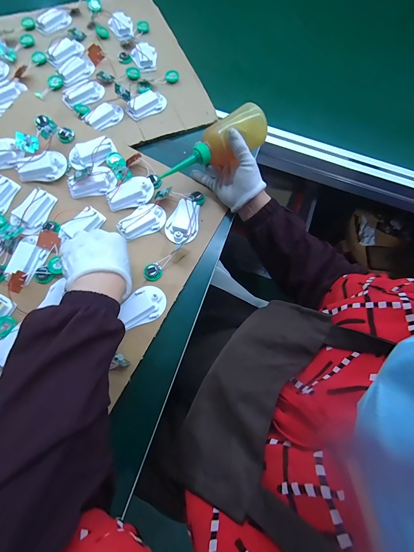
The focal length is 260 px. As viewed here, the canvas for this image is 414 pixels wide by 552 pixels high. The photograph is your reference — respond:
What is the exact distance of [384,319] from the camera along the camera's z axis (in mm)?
241

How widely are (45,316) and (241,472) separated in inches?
8.78

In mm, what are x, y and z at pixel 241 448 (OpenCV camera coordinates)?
(30, 147, 221)

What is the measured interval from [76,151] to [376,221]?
0.840 metres

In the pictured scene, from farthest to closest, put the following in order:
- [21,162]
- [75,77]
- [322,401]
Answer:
[75,77] > [21,162] > [322,401]

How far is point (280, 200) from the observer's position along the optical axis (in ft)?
3.350

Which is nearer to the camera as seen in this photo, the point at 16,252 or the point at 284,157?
the point at 16,252

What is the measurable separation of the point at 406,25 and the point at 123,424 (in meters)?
1.488

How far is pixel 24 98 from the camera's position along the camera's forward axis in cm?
46.5

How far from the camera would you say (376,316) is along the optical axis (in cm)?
24.6

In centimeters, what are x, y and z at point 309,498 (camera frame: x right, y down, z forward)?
(6.5, 14.0, 16.4)

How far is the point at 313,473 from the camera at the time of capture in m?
0.168

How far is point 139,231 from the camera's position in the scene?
16.75 inches

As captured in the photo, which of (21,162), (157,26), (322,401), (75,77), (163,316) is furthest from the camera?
(157,26)

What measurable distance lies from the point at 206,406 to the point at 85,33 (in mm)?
769

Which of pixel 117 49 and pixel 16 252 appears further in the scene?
pixel 117 49

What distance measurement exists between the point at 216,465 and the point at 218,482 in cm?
1.2

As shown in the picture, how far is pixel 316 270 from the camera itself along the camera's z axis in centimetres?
40.4

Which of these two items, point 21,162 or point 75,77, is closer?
point 21,162

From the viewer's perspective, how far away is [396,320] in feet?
0.771

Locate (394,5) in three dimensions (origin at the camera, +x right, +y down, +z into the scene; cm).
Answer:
(63.3, -91.1, 87.6)

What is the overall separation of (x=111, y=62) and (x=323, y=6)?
1.046 meters

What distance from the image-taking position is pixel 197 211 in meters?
0.434
